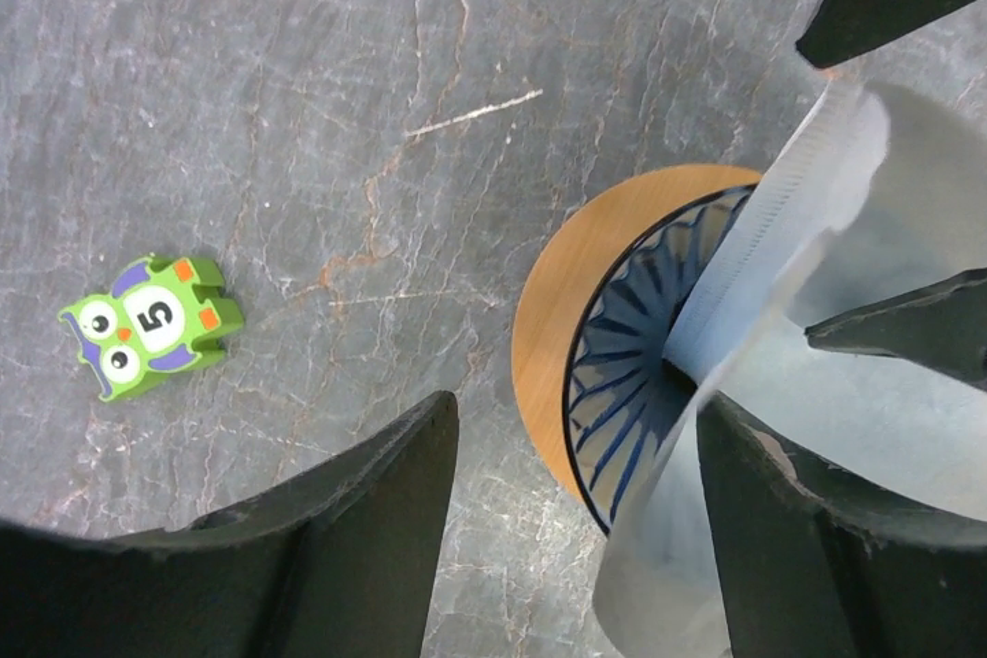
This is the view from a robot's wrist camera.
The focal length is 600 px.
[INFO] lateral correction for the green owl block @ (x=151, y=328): left
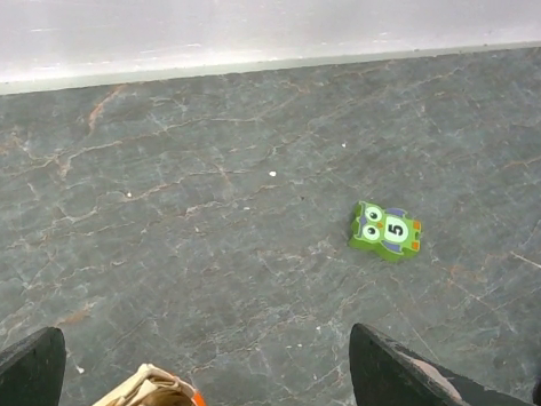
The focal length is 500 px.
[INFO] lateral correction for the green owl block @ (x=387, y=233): right
